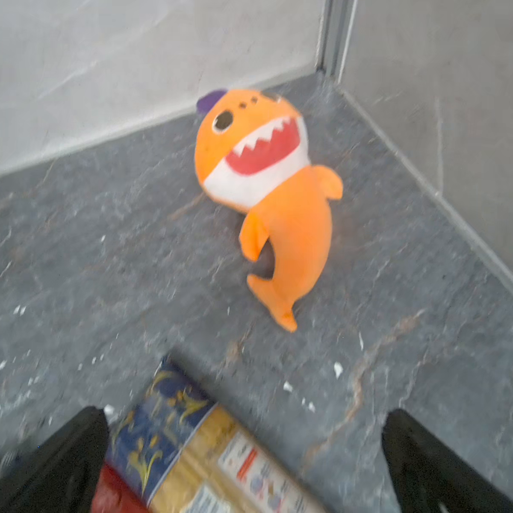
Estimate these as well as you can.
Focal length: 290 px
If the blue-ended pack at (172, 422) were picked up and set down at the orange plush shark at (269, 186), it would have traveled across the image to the right.
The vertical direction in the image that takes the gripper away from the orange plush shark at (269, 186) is down.
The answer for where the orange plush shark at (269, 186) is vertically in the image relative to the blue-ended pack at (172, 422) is up.
